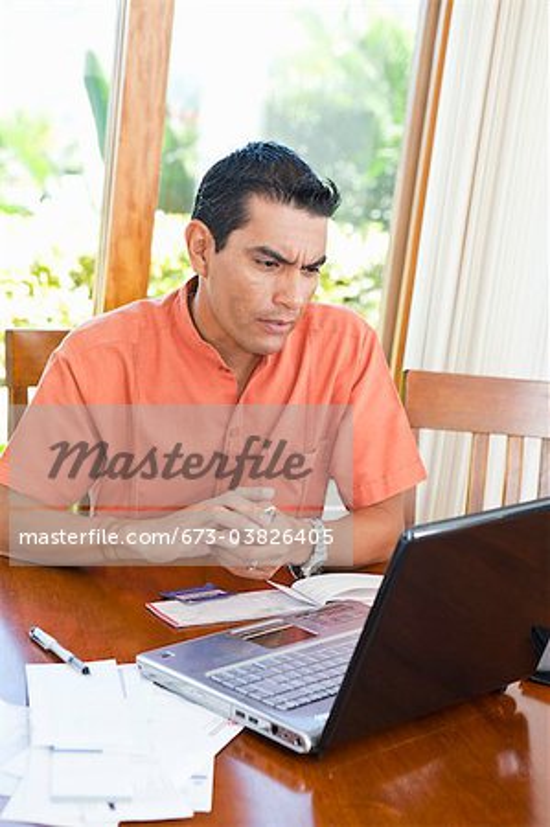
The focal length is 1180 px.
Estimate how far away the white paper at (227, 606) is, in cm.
147.3
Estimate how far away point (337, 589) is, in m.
1.56
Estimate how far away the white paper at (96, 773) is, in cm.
102.0
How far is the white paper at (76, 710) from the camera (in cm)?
115.3
